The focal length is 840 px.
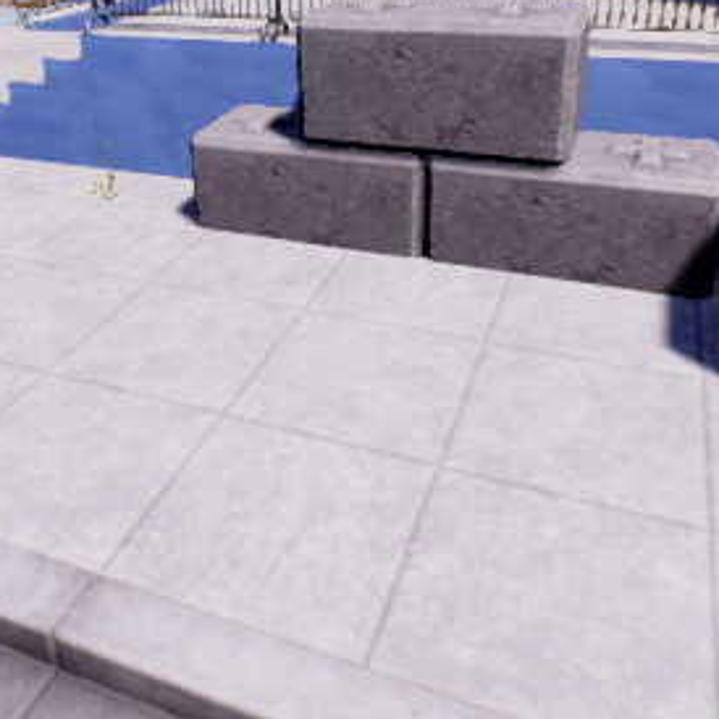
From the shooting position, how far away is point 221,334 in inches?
222

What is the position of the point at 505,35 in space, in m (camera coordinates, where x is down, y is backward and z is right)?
(-2.17, -5.42, 0.97)

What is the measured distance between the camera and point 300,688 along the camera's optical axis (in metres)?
3.51

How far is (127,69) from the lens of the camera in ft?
24.8

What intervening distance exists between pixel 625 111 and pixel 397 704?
15.5ft

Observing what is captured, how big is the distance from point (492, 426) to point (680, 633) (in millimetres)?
1399

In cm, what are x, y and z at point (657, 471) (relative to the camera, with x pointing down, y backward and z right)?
(50, -460, 146)

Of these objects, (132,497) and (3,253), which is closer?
(132,497)

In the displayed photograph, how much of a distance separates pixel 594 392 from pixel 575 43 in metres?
2.23

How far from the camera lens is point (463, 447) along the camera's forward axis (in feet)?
15.5

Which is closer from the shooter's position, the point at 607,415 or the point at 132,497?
the point at 132,497

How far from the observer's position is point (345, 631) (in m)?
3.76

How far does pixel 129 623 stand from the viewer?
371cm

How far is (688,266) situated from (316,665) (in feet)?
12.5

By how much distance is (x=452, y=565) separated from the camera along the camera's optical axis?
13.3 feet

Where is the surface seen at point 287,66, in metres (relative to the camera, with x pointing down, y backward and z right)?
(-2.59, -7.05, -0.63)

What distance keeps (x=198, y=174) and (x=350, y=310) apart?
194 cm

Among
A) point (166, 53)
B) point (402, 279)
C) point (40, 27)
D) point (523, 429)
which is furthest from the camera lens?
point (40, 27)

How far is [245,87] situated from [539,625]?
5242 millimetres

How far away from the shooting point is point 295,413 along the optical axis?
494 centimetres

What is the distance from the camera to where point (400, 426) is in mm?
4858

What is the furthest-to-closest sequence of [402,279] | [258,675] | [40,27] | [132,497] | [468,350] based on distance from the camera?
[40,27] > [402,279] > [468,350] > [132,497] > [258,675]

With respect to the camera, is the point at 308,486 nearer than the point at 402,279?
Yes
